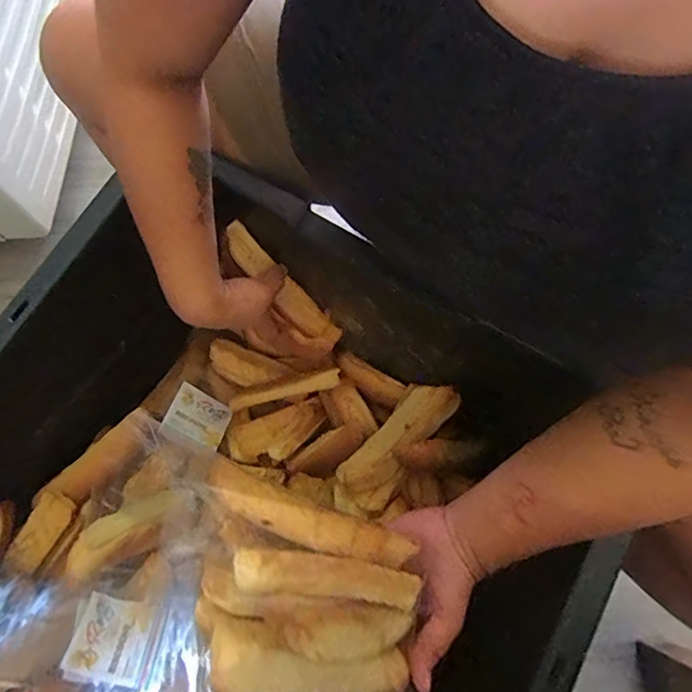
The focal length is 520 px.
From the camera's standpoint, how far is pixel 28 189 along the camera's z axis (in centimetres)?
68.2

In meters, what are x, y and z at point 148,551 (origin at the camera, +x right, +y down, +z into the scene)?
(-0.200, 0.203, 0.531)

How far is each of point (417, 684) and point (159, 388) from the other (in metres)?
0.434

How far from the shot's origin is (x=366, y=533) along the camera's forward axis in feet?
1.217

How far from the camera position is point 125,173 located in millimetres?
354

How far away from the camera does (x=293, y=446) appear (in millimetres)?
608

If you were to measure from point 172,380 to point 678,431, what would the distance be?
0.532m

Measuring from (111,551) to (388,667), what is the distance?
0.284 m

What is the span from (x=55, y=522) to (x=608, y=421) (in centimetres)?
48.6

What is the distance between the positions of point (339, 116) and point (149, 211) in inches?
6.71

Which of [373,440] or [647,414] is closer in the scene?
[647,414]

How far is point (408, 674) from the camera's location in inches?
14.94

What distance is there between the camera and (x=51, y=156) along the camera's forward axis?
72.6cm

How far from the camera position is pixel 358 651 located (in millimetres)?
359

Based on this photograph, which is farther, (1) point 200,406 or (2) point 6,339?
(1) point 200,406

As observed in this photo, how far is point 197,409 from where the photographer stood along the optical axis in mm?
608

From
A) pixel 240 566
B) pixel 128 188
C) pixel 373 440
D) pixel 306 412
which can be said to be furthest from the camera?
pixel 306 412

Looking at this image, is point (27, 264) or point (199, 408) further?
point (27, 264)

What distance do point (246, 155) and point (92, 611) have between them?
419 millimetres

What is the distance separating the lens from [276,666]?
329 millimetres

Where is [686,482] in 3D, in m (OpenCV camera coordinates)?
(0.177, 0.069, 0.319)

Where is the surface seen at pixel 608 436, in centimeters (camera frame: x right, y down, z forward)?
(15.4, 5.1, 35.0)

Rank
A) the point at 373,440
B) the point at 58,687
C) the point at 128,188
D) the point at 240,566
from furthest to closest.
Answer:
the point at 373,440, the point at 58,687, the point at 128,188, the point at 240,566
